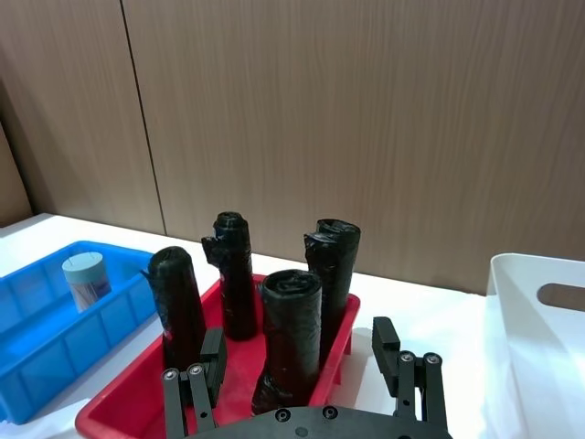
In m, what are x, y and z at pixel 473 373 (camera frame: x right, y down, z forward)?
(0.203, 0.171, 0.397)

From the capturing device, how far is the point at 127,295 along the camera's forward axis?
45.7 cm

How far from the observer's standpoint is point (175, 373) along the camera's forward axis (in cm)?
13.3

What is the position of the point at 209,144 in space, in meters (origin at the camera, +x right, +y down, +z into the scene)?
(-0.140, -0.129, 0.621)

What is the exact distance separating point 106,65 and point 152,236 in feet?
1.095

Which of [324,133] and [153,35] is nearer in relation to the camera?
[324,133]

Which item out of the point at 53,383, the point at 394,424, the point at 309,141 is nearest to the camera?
the point at 394,424

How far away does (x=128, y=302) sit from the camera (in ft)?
1.507

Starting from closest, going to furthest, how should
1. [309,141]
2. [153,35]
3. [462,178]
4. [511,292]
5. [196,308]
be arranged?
[196,308] → [511,292] → [462,178] → [309,141] → [153,35]

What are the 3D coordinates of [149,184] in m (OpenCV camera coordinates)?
(-0.281, -0.071, 0.713)

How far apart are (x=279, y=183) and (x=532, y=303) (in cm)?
38.2

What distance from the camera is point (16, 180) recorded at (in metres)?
0.845

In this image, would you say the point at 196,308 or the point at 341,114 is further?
the point at 341,114

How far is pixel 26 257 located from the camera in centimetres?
68.8

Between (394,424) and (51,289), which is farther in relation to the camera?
(51,289)

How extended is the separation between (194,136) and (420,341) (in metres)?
0.480

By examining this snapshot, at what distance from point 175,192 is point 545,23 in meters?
0.608

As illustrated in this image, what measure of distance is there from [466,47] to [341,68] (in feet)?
0.504

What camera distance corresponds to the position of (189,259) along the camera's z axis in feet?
1.051

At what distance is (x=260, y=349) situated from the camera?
43.7 cm

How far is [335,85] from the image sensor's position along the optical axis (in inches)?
19.60

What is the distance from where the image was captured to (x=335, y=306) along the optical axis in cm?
37.9

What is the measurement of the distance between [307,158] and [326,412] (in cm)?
47.4
